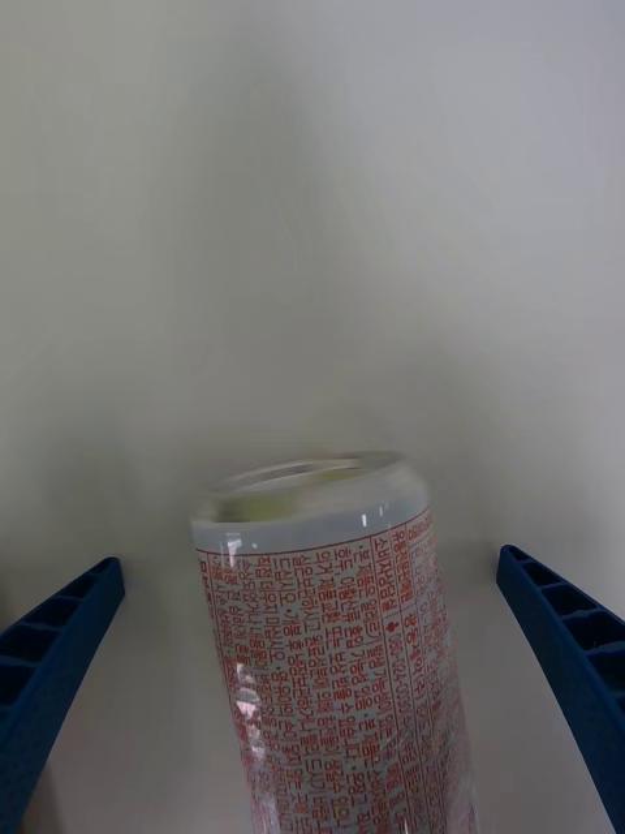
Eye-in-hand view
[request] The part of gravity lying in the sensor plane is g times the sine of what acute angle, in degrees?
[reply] 2
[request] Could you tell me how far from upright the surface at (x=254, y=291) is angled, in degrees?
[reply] 90
